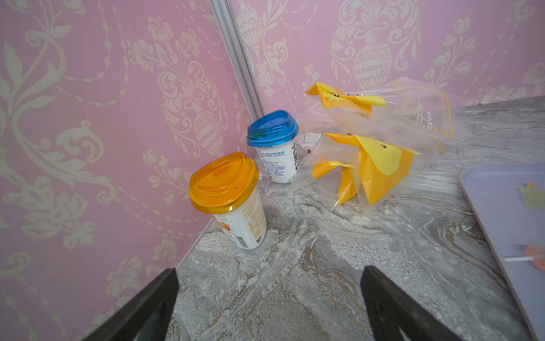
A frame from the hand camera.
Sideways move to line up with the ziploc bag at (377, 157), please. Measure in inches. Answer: 5.2 inches to the right
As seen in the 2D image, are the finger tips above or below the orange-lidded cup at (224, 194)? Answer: Below
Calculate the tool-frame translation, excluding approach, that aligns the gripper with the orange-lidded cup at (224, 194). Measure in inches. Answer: 2.1 inches to the left, then 1.4 inches down
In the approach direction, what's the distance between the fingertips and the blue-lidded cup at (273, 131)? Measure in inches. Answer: 9.6 inches
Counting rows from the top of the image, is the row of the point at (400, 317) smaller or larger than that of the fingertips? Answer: Larger
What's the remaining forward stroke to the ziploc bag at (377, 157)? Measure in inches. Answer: 6.0 inches
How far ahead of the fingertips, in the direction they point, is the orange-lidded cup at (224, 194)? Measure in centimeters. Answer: 11.9 centimeters
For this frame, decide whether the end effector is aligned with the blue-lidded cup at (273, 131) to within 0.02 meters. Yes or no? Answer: Yes
